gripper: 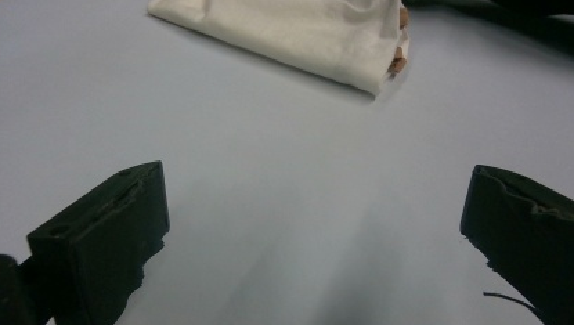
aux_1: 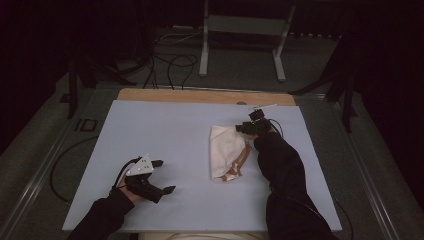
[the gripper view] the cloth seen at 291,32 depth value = 24cm
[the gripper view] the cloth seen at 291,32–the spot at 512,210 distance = 21cm
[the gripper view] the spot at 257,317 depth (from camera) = 12cm
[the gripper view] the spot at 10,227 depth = 14cm
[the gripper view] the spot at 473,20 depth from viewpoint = 32cm
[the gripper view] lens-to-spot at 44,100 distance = 20cm
